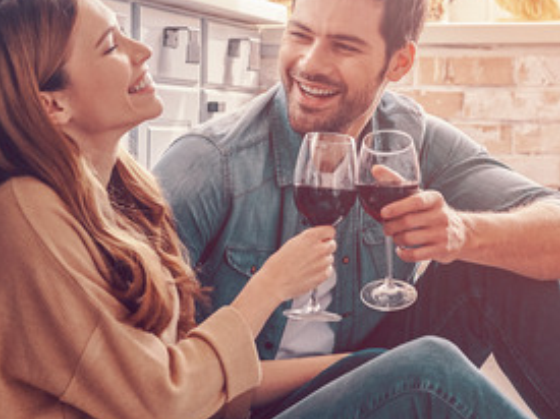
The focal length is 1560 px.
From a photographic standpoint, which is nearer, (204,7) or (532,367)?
(532,367)

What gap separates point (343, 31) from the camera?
7.03 feet

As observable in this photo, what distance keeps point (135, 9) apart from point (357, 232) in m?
0.54

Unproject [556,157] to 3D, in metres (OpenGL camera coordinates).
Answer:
(0.58, 0.11, -3.27)

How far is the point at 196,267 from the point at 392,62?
1.32 feet

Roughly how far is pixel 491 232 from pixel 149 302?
54cm

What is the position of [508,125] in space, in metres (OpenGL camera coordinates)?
(0.48, 0.18, -3.29)

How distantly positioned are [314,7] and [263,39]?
3.91 feet

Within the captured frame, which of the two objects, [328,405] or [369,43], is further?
[369,43]

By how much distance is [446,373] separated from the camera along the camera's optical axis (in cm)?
179

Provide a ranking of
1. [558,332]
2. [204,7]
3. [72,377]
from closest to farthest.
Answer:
[72,377], [558,332], [204,7]

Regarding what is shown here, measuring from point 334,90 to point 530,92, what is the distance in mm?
1223

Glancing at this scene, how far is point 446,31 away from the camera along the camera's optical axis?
10.7 ft

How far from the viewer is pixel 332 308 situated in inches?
87.2

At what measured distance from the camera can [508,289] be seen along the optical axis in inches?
83.7

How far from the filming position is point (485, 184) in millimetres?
2255

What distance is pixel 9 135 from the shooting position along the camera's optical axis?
69.2 inches

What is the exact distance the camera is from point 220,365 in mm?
1704

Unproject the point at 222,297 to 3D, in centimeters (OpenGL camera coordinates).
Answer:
(-8, -12, -215)

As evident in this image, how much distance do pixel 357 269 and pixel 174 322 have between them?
0.47 metres

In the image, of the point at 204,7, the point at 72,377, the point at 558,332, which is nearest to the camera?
the point at 72,377

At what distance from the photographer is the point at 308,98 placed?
215 cm
